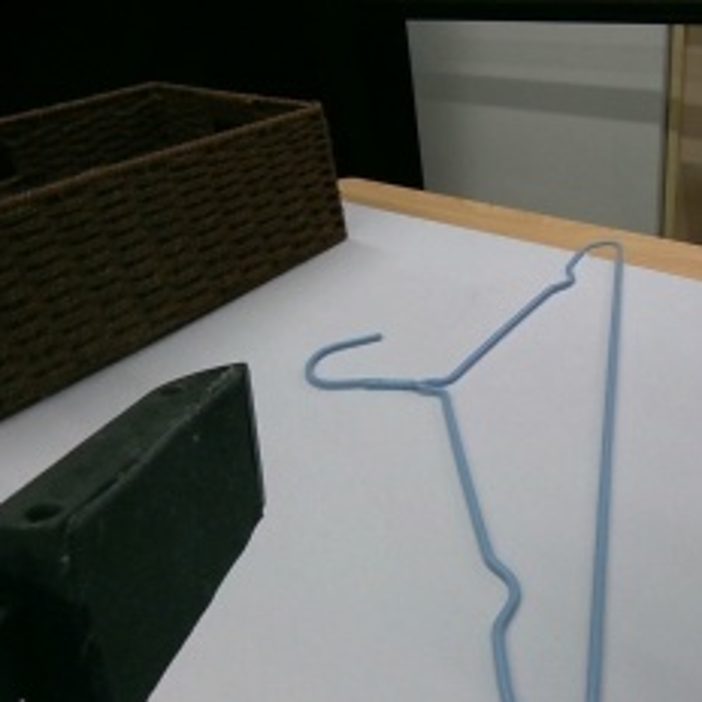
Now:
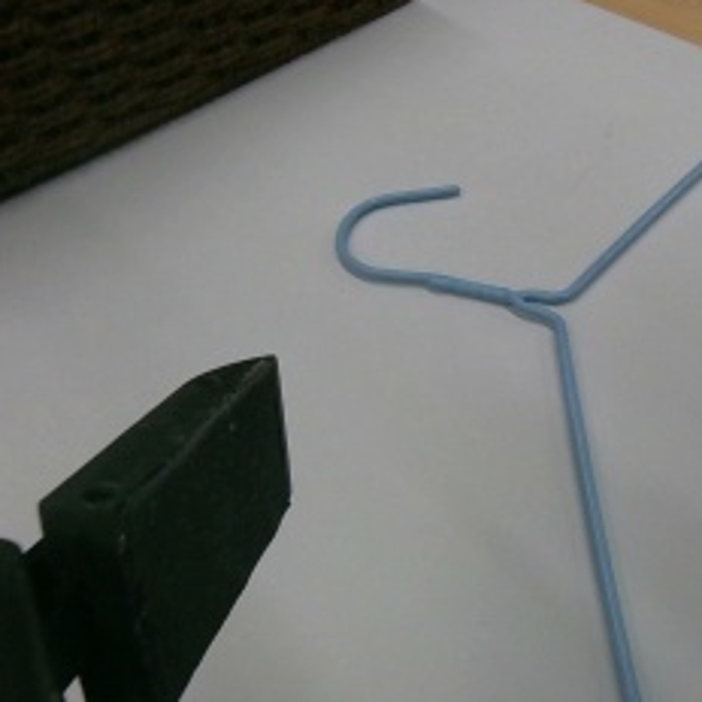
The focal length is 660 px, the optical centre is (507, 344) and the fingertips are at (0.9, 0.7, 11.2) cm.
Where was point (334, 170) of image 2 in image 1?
[301, 335]
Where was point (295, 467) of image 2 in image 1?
[267, 479]
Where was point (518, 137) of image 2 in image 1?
[418, 304]
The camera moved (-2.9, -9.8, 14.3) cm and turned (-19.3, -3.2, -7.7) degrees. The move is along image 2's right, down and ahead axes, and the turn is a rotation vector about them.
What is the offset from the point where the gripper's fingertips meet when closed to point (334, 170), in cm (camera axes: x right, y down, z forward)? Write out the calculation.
In image 1: (301, 335)
Lens distortion: small
Without the rotation = (301, 335) rotated by (19.3, 3.2, 7.7) degrees = (347, 78)
Shift in y = 78 - 170 = -92 px
Pixels from centre = 78 - 344 = -266 px
Depth = (focal length * move down - pixels from centre * move ahead) / shift = (660 * (-9.8) - (-266) * 14.3) / (-92) = (-6468 - (-3803.8)) / (-92) = -2664.2 / (-92) = 29.0 cm
Right of the camera = (x - centre x) * depth / focal length = (334 - 507) * 29.0 / 660 = -7.6 cm
Down from the camera = (y - centre y) * depth / focal length = (170 - 344) * 29.0 / 660 = -7.6 cm
From the fingertips = (right, down, depth) - fingertips = (-7.6, -7.6, 29.0) - (0.9, 0.7, 11.2) = (-8.5, -8.3, 17.8) cm
Between the fingers? no
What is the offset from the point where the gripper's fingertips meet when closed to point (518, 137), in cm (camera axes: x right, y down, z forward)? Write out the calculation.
In image 1: (418, 304)
Lens distortion: small
Without the rotation = (418, 304) rotated by (19.3, 3.2, 7.7) degrees = (472, 58)
Shift in y = 58 - 137 = -79 px
Pixels from centre = 58 - 344 = -286 px
Depth = (focal length * move down - pixels from centre * move ahead) / shift = (660 * (-9.8) - (-286) * 14.3) / (-79) = (-6468 - (-4089.8)) / (-79) = -2378.2 / (-79) = 30.1 cm
Right of the camera = (x - centre x) * depth / focal length = (518 - 507) * 30.1 / 660 = 0.5 cm
Down from the camera = (y - centre y) * depth / focal length = (137 - 344) * 30.1 / 660 = -9.4 cm
From the fingertips = (right, down, depth) - fingertips = (0.5, -9.4, 30.1) - (0.9, 0.7, 11.2) = (-0.4, -10.1, 18.9) cm
Between the fingers? no
